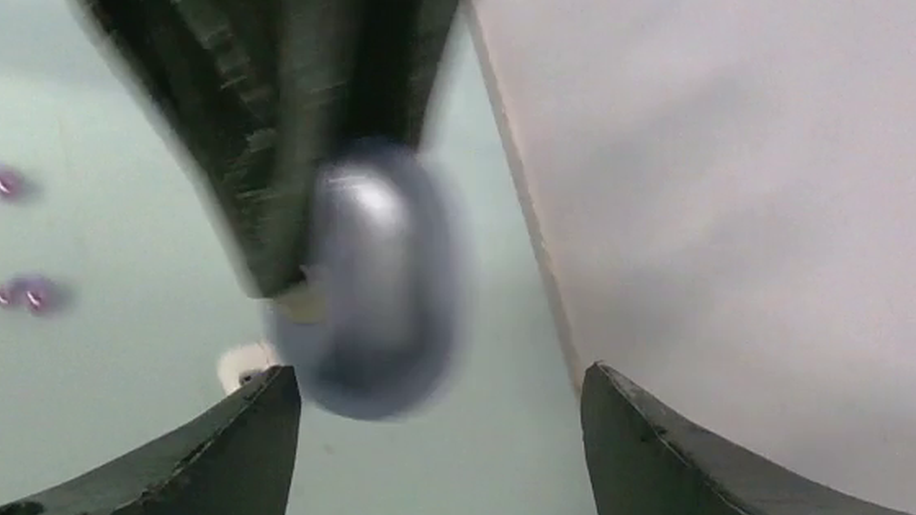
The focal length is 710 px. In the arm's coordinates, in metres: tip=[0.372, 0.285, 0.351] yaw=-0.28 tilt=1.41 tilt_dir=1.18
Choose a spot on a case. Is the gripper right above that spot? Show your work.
Case: pixel (373, 282)
Where the gripper would land: (440, 381)
Error right in the picture ≈ -0.021 m
Error up in the picture ≈ 0.013 m
Picture right, in the arm's axes = (cos(yaw), sin(yaw)) = (cos(-0.28), sin(-0.28)) = (0.961, -0.276)
Picture up, in the arm's axes = (-sin(yaw), cos(yaw)) = (0.276, 0.961)
Move = error right · picture right + error up · picture up = -0.021 · (0.961, -0.276) + 0.013 · (0.276, 0.961) = (-0.017, 0.018) m
New position = tip + move = (0.372, 0.285) + (-0.017, 0.018) = (0.355, 0.303) m
Distance to move = √((-0.017)² + 0.018²) = 0.025 m
Lined up (within 0.02 m)? 0.025 ≥ 0.02, so no
